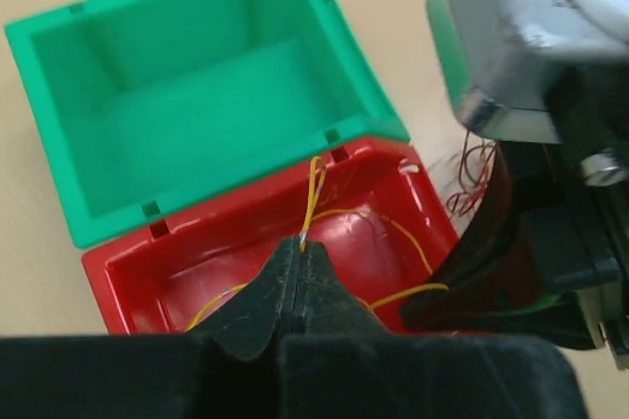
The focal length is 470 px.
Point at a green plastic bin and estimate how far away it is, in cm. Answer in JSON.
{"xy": [181, 87], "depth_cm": 30.2}
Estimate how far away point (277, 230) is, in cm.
26.9
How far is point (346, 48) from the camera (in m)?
0.272
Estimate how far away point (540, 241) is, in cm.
11.7
